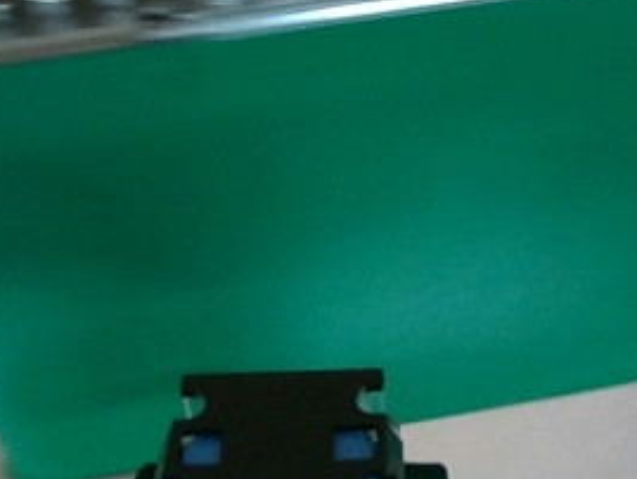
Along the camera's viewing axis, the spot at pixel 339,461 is 13.6 cm out.
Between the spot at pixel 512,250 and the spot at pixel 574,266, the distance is 2.1 cm.
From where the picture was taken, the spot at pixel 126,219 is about 23.8 cm away.
